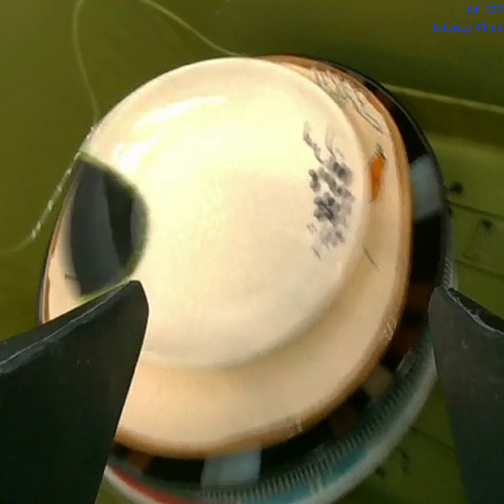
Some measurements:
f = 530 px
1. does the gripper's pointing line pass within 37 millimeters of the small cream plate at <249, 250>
no
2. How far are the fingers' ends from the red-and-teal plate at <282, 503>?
112 millimeters, roughly.
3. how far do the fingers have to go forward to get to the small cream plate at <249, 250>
73 millimeters from the fingertips.
